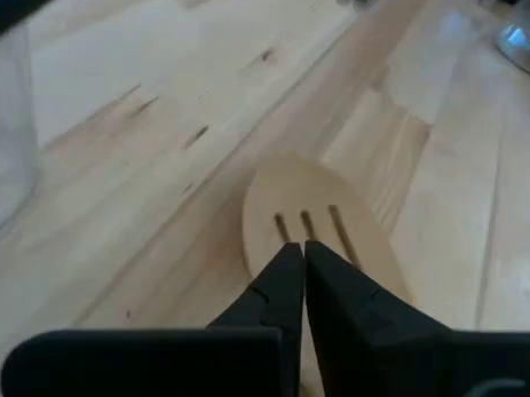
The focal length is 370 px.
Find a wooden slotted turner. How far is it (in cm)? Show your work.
Location: (303, 206)
Endpoints: (243, 211), (386, 236)
Size in pixels = √((386 − 243)² + (236 − 211)²) = 145 px
Real size ≈ 6.0 cm
Depth = focal length × real size ÷ size in pixels = 370 × 6.0 ÷ 145 = 15.3 cm
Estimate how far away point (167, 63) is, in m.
0.18
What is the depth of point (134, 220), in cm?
13.1
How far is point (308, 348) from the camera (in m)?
0.12
